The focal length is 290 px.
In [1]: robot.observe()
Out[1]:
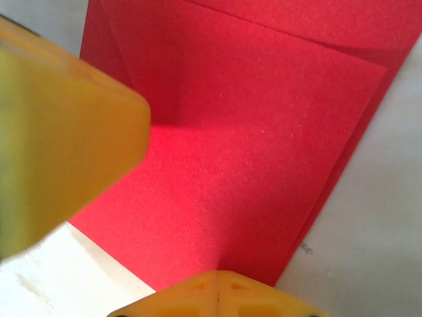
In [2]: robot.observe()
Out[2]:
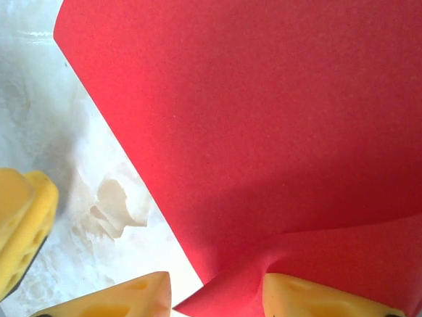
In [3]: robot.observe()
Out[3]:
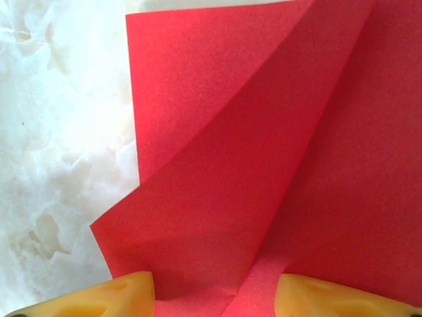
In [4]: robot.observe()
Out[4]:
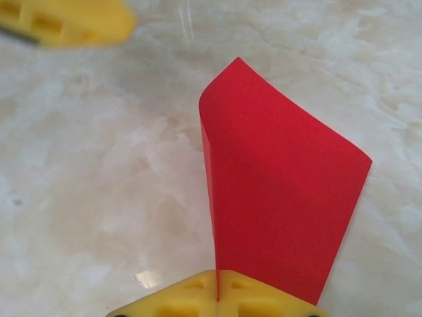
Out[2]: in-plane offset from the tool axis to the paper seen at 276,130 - Right: 1 cm and up: 5 cm
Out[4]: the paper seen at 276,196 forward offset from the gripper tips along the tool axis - 6 cm
